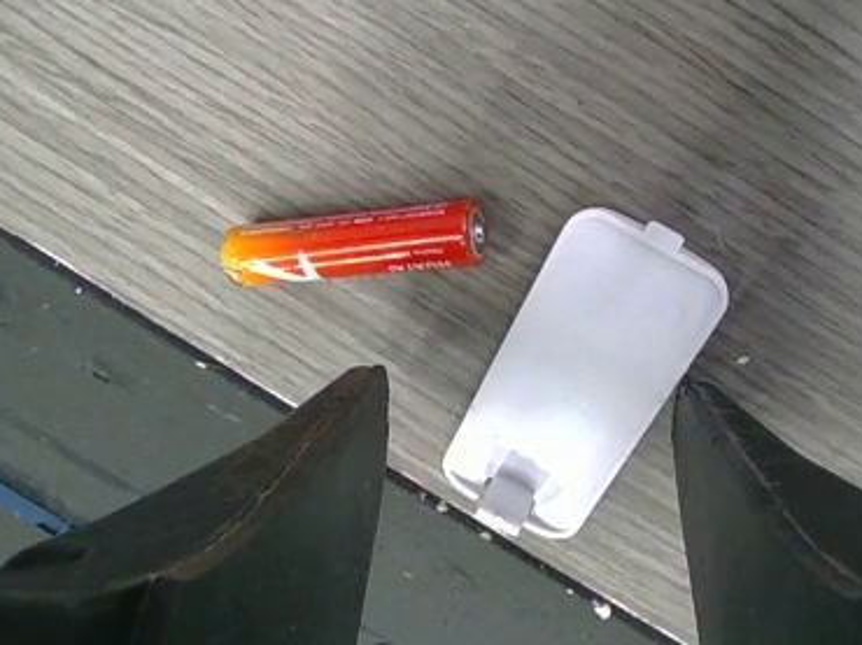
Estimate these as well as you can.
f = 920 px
Looking down the gripper's axis, the fingertips are behind the battery at column 355, row 238 by 14 mm.
Lining my fingers up with the battery at column 355, row 238 takes a sideways move of 26 mm to the left.
The cover at column 588, row 366 lies roughly 11 mm from the fingertips.
